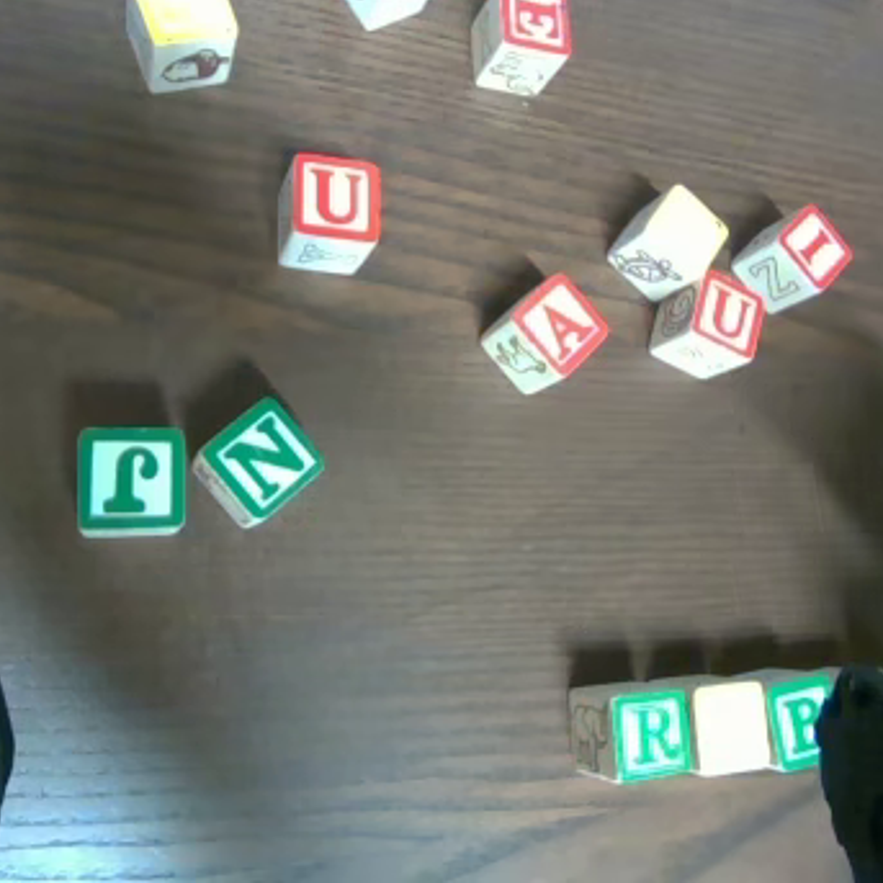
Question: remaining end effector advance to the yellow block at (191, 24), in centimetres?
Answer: 24.2 centimetres along the approach axis.

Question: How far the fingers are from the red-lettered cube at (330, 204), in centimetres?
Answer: roughly 22.1 centimetres

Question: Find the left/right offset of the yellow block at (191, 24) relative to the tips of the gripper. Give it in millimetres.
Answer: 73 millimetres left, more or less.

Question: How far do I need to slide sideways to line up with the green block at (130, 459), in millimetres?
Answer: 82 millimetres left, more or less.

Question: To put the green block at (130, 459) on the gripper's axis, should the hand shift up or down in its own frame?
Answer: Move the gripper down.

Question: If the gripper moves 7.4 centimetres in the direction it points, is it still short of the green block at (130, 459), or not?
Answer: Yes.

